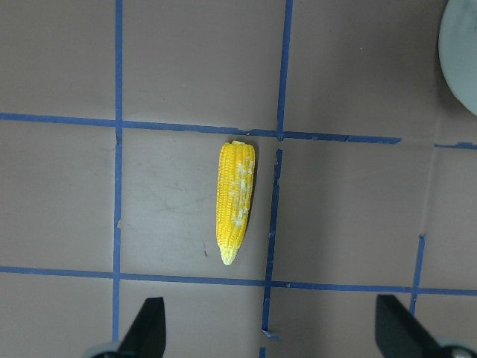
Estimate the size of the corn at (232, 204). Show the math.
Real span: about 18.2 cm
Edges: (228, 264), (238, 141)
Span in the image = sqrt((238 - 228)^2 + (264 - 141)^2) = 123 px
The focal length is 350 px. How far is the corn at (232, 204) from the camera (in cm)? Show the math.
Distance from the camera = focal length * real span / span in the image = 350 * 18.2 / 123 = 51.8 cm
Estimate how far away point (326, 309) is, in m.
0.564
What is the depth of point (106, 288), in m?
0.550
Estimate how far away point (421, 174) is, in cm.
53.3
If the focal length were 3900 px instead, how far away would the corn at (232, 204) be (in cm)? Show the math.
Distance from the camera = focal length * real span / span in the image = 3900 * 18.2 / 123 = 577.1 cm
